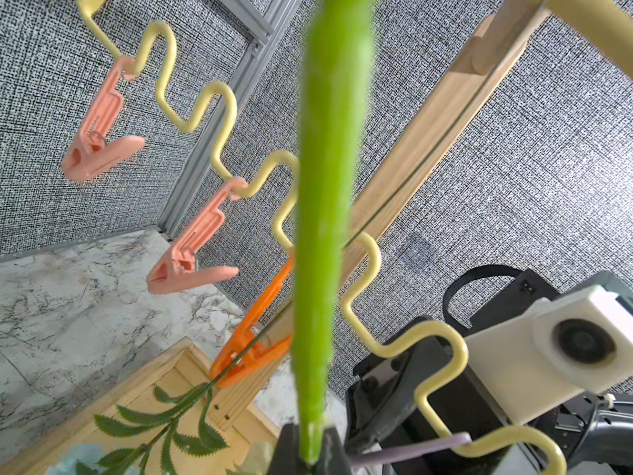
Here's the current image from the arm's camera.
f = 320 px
Find the depth of pixel <479, 230>. (Unit: millimetres) -> 642
What's the distance from my viewpoint to pixel <257, 110> (millimetres)? -> 703
Is pixel <172, 308> farther from the camera than pixel <441, 138>? -> Yes.
How much more remote from the camera is pixel <151, 170> than pixel <490, 77> (millimetres)? -> 341
Tell me the distance from the camera to pixel <556, 396>. (Unit: millimetres) -> 156
Estimate, in the real 3D scene, the distance from pixel <479, 230> to pixel <257, 110>. (Unit: millimetres) -> 513
